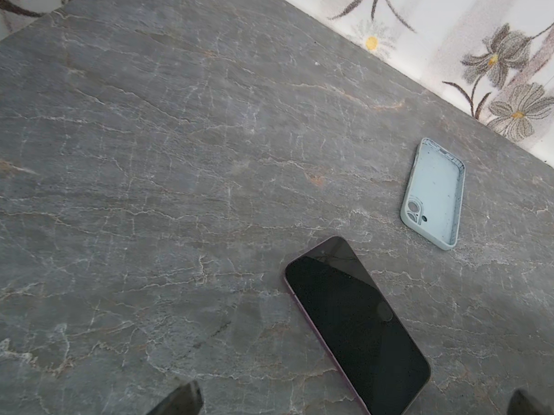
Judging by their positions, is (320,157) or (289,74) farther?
(289,74)

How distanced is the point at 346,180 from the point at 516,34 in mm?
365

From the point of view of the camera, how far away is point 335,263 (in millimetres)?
275

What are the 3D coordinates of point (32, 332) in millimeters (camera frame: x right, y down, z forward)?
(-141, 71, 224)

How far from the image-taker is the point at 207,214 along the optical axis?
0.28m

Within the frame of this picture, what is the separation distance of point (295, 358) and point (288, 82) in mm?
296

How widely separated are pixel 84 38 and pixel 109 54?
2.5 cm

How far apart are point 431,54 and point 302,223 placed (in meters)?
0.39

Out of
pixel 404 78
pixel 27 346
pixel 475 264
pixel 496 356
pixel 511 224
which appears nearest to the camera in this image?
pixel 27 346

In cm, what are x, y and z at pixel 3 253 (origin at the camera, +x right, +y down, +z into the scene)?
(-16.6, 2.8, 24.4)

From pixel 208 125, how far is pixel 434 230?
264 millimetres

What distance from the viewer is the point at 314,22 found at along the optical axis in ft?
1.57

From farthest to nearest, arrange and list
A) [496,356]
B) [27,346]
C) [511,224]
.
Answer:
[511,224]
[496,356]
[27,346]

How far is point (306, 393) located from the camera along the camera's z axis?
0.746 feet

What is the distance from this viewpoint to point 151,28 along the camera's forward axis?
38.1cm

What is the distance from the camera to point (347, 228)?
0.31 m

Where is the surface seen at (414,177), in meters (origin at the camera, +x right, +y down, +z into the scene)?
(0.174, -0.036, 0.365)

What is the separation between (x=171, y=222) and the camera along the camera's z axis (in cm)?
27.5

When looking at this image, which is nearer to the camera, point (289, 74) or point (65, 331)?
point (65, 331)

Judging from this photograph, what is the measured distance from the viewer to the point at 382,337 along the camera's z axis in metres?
0.25

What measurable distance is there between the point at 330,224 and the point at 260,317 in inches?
4.27

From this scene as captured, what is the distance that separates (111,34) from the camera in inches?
14.25

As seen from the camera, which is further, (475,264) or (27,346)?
(475,264)
